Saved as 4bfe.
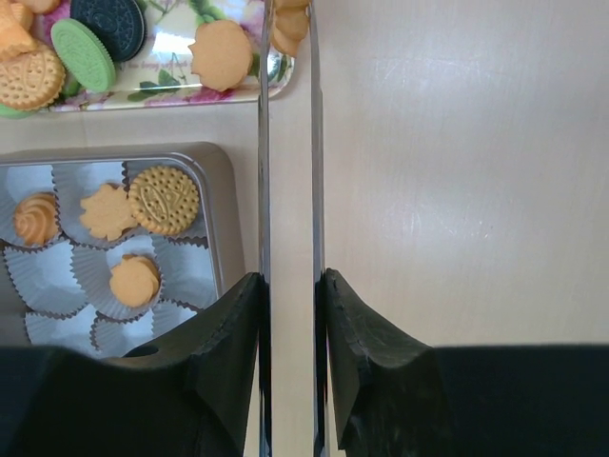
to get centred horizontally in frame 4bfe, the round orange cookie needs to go right.
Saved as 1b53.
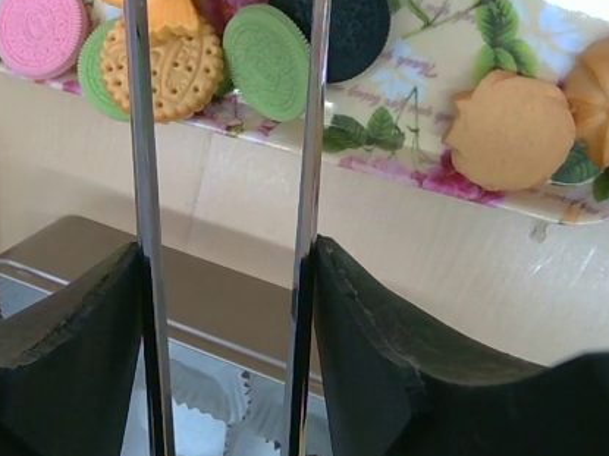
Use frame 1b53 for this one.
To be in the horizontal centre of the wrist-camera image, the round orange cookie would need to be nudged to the left.
